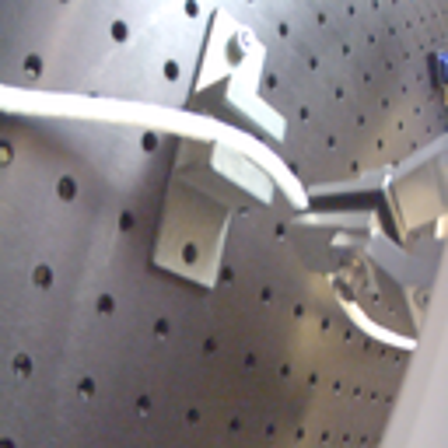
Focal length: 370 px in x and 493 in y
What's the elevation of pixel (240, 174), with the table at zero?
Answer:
2.8 cm.
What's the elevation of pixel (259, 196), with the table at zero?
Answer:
2.7 cm.
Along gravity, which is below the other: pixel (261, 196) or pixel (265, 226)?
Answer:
Pixel (265, 226).
